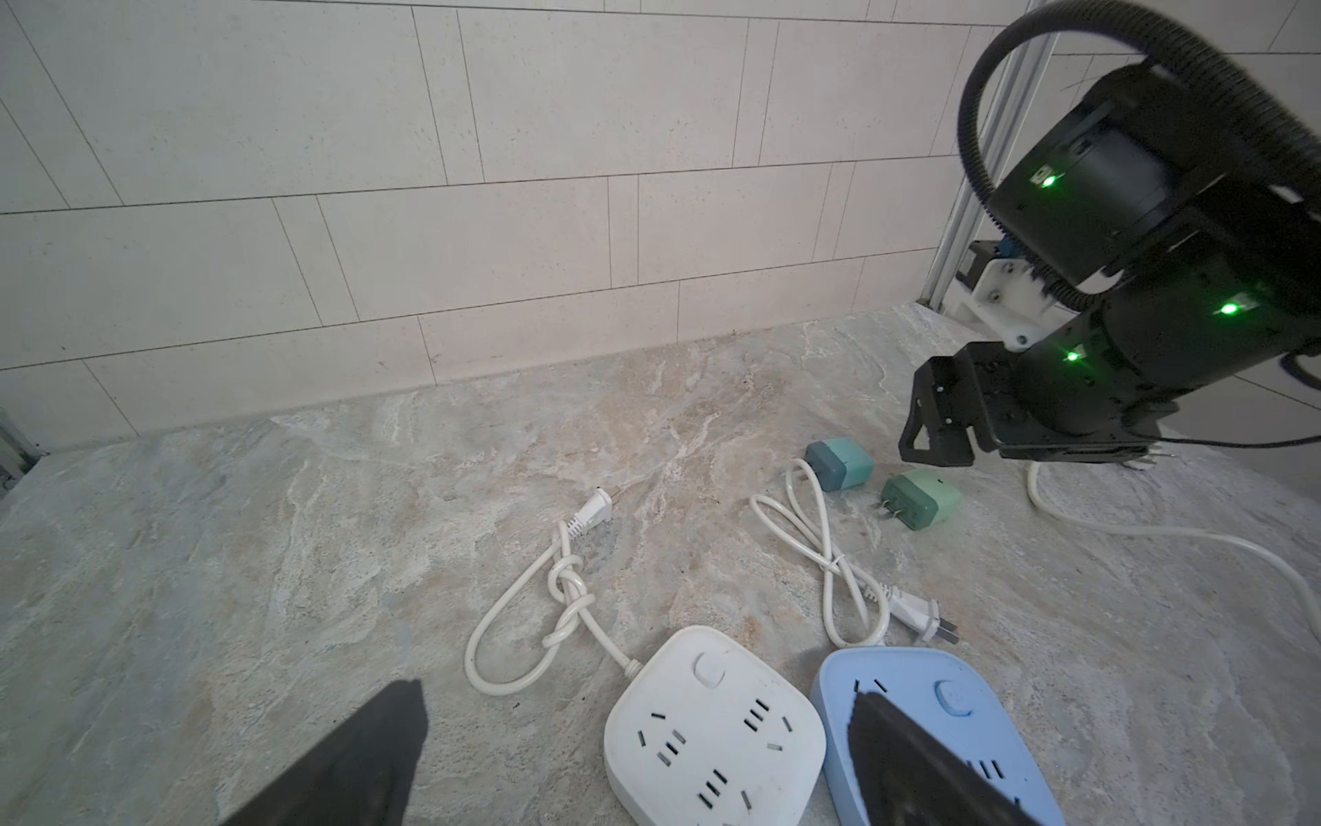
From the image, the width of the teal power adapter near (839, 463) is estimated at 5.1 cm.
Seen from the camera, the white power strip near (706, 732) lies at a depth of 23.8 cm.
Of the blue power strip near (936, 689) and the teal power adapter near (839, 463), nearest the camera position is the blue power strip.
